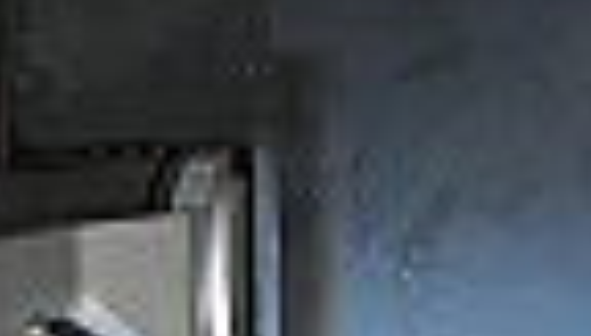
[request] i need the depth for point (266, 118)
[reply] Point (266, 118) sits about 372 mm away.
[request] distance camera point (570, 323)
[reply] Roughly 377 mm from the viewpoint.
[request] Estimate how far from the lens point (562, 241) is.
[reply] About 381 mm from the camera.
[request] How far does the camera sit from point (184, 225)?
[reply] The camera is 310 mm from point (184, 225).
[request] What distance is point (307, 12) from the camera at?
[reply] The depth is 414 mm.
